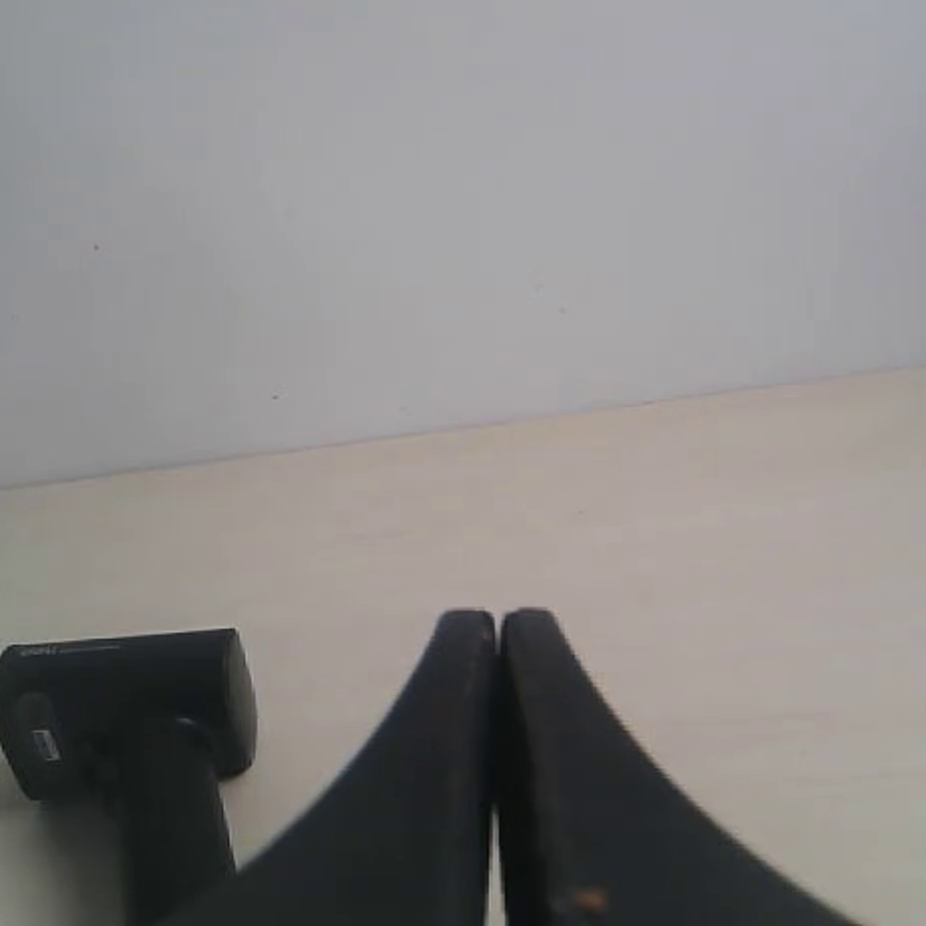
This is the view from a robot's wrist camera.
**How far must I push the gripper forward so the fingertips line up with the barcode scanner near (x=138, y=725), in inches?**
8.7 in

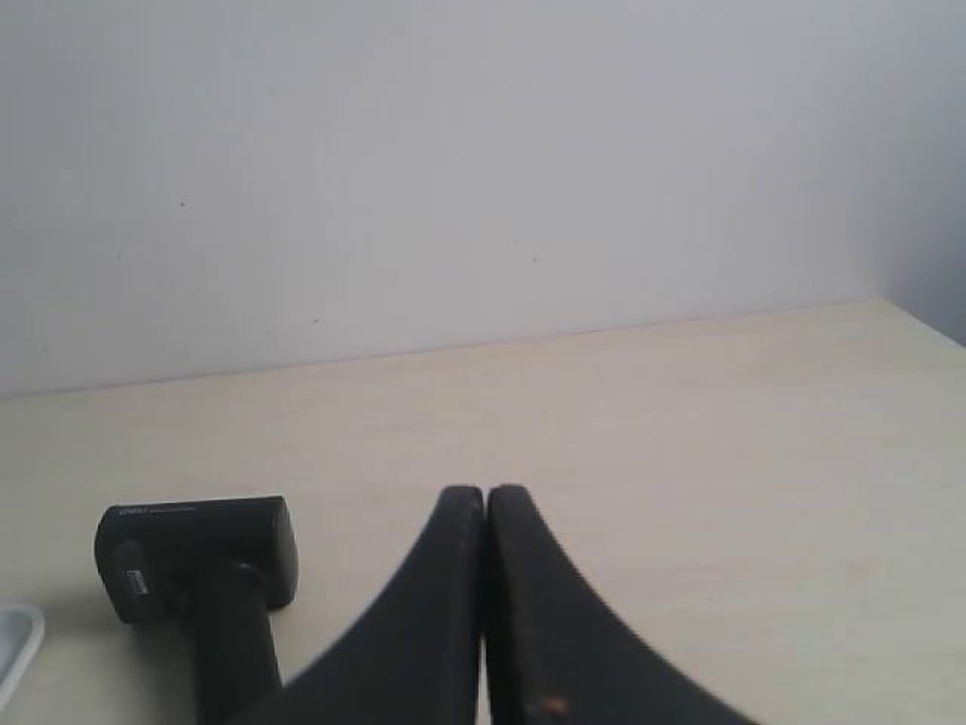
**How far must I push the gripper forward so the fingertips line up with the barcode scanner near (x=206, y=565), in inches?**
8.8 in

